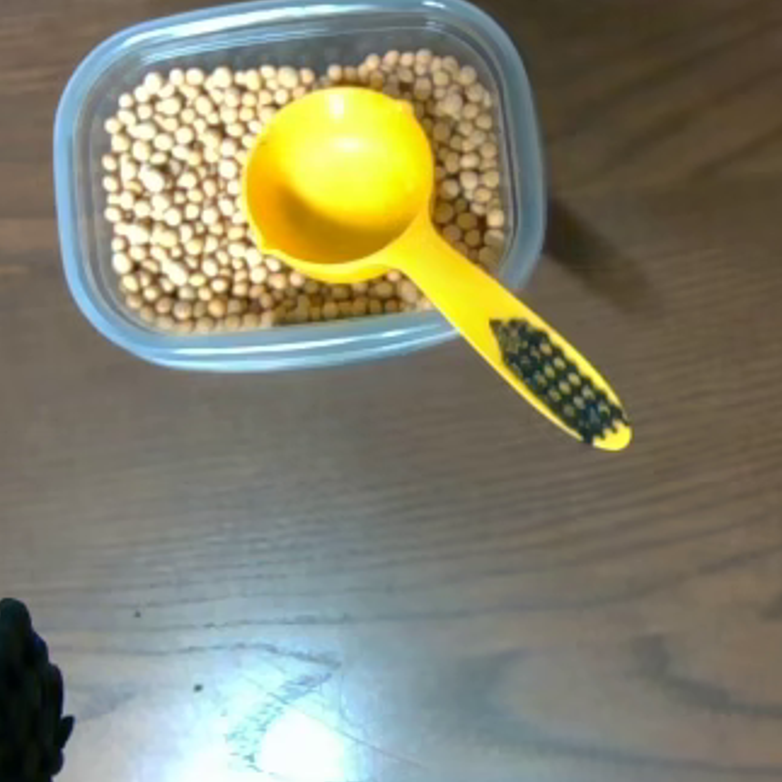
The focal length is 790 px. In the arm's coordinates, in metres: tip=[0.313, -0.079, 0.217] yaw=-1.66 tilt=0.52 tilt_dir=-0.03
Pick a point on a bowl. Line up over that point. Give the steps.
Bowl: pixel (315, 32)
Where the gripper would land: (434, 504)
Offset right in the image: about -0.040 m
Offset up in the image: about 0.164 m
Image right, in the arm's axes = (cos(yaw), sin(yaw)) = (cos(-1.66), sin(-1.66)) = (-0.089, -0.996)
Image up, in the arm's axes = (-sin(yaw), cos(yaw)) = (0.996, -0.089)
Move = offset right * image right + offset up * image up = -0.040 * (-0.089, -0.996) + 0.164 * (0.996, -0.089) = (0.167, 0.025) m
Goal = tip + move = (0.313, -0.079) + (0.167, 0.025) = (0.480, -0.054) m
Length of the move = sqrt(0.167^2 + 0.025^2) = 0.169 m
Lined up to begin with (within 0.02 m)? 0.169 >= 0.02, so no
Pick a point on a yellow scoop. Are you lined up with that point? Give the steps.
Yellow scoop: pixel (337, 173)
Where the gripper would land: (434, 504)
Offset right in the image: about -0.033 m
Offset up in the image: about 0.118 m
Image right, in the arm's axes = (cos(yaw), sin(yaw)) = (cos(-1.66), sin(-1.66)) = (-0.089, -0.996)
Image up, in the arm's axes = (-sin(yaw), cos(yaw)) = (0.996, -0.089)
Move = offset right * image right + offset up * image up = -0.033 * (-0.089, -0.996) + 0.118 * (0.996, -0.089) = (0.120, 0.022) m
Goal = tip + move = (0.313, -0.079) + (0.120, 0.022) = (0.433, -0.057) m
Length of the move = sqrt(0.120^2 + 0.022^2) = 0.122 m
Lined up (within 0.02 m)? 0.122 >= 0.02, so no
